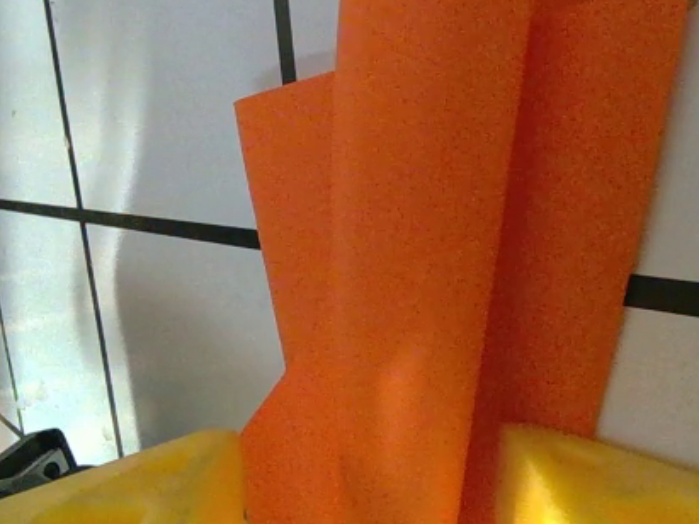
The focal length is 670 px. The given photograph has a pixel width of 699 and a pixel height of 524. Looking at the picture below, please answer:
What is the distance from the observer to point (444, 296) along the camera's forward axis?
82 mm

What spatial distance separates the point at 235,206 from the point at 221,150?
0.037ft

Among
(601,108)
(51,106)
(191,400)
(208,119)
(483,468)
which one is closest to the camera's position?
(601,108)

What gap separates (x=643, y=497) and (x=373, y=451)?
0.035 metres

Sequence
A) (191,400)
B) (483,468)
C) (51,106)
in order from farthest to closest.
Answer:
(51,106), (191,400), (483,468)

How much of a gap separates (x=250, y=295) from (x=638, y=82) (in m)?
0.087

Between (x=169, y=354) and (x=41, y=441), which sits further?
(x=41, y=441)

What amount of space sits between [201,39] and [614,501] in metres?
0.105

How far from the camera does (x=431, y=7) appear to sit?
0.074 meters

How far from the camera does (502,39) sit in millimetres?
72

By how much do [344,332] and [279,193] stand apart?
3.3 centimetres

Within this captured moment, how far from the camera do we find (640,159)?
0.072m

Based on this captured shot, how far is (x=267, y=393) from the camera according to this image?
0.140m

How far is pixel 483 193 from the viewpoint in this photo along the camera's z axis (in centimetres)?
7.7

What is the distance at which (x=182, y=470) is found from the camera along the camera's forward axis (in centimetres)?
8.0

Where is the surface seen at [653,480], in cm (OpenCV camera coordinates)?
(3.3, 2.4, 7.4)

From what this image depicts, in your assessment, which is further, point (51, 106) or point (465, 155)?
point (51, 106)

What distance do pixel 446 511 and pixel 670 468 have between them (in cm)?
3.0

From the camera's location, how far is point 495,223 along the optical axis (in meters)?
0.078

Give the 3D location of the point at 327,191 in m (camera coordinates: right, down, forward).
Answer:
(-0.003, -0.011, 0.105)

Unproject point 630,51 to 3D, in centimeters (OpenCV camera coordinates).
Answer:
(3.0, -2.2, 6.9)

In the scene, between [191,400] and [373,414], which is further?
[191,400]

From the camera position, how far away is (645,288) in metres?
0.077
